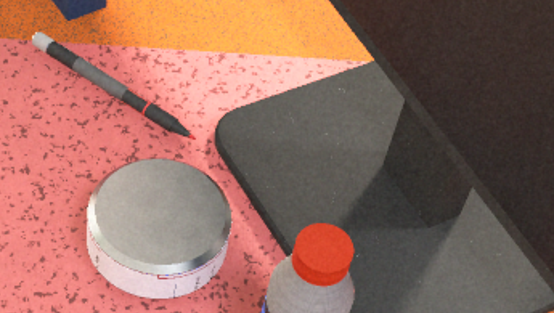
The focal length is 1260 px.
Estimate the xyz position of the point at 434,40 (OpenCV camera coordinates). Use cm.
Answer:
(8.8, -6.5, 70.6)

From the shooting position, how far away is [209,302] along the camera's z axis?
75.3 centimetres

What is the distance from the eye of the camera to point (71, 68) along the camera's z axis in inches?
33.28

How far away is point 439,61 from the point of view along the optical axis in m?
0.709

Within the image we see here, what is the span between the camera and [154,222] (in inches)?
29.18

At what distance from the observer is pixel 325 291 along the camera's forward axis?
25.21 inches

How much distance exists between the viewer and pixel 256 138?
824 mm

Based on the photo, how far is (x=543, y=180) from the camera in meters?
0.658

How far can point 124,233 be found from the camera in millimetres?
733

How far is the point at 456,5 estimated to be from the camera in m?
0.676
